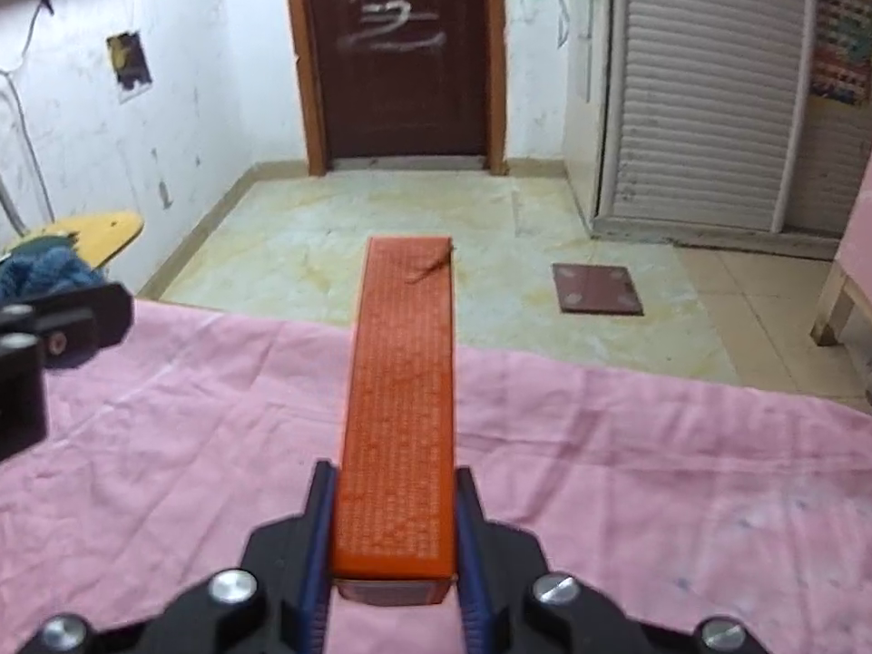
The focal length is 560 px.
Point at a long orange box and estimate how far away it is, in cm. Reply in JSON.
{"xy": [402, 416], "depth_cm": 11.4}
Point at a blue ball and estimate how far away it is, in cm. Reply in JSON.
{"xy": [51, 271], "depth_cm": 13.4}
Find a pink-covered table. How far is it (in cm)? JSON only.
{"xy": [700, 507], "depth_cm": 19.2}
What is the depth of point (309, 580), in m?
0.08
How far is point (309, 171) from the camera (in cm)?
250.2
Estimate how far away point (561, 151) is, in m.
2.31
